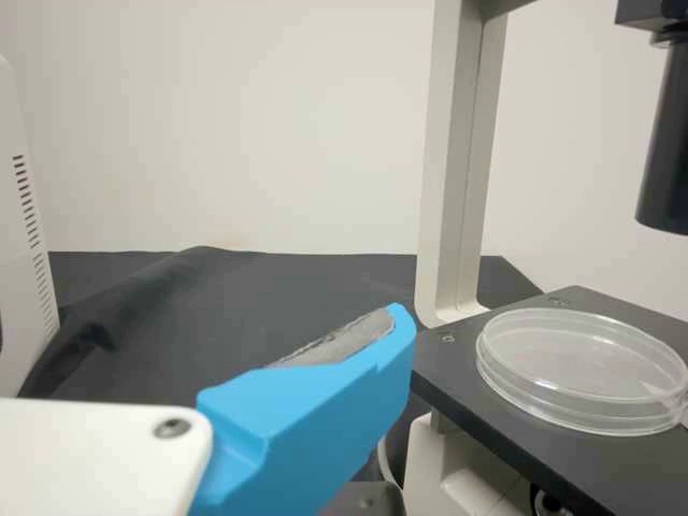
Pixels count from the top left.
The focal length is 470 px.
> Locate the petri dish and estimate the distance from the camera (cm).
column 581, row 367, 23.7 cm
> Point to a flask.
No flask in view, so I can't say.
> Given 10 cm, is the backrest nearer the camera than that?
I don't see the backrest anywhere in the frame.
